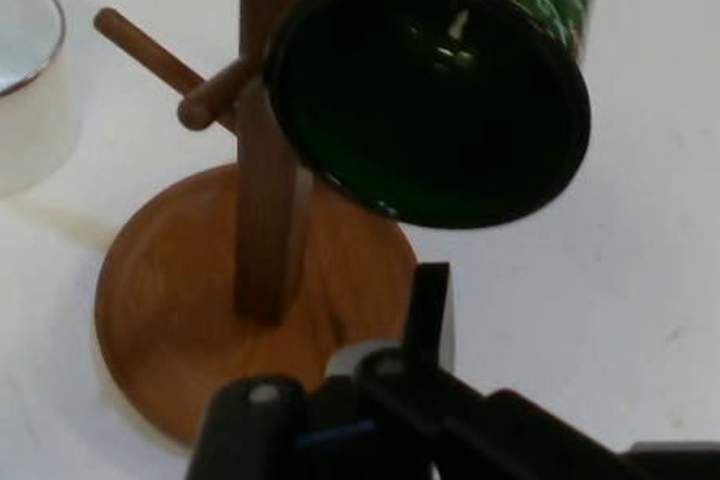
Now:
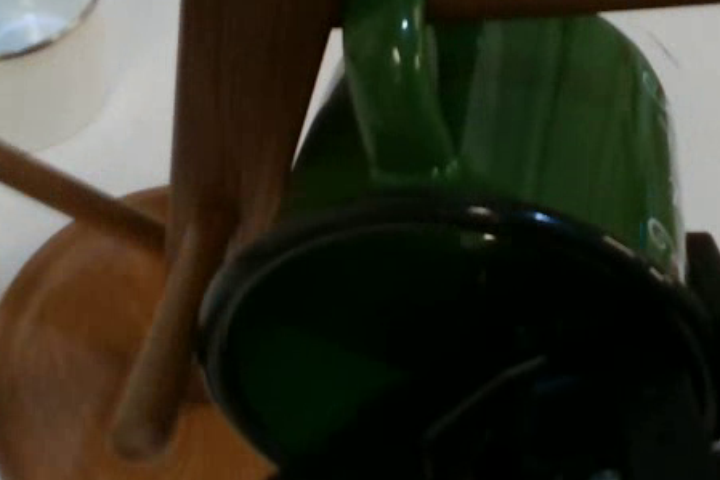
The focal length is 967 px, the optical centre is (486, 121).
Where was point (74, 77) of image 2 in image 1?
[52, 112]
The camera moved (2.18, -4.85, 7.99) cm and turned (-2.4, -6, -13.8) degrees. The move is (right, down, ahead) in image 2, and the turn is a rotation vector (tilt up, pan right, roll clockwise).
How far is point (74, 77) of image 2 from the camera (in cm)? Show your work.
Match in image 1: (52, 112)
Lens distortion: small
Without the rotation = (52, 112) rotated by (2.4, 6, 13.8) degrees = (185, -15)
Parallax in x = 185 - 74 = 111 px
Pixels from centre = 185 - 486 = -301 px
Depth = (focal length * move right - pixels from centre * move ahead) / parallax = (967 * 2.18 - (-301) * 7.99) / 111 = (2108.06 - (-2404.99)) / 111 = 4513.05 / 111 = 40.7 cm
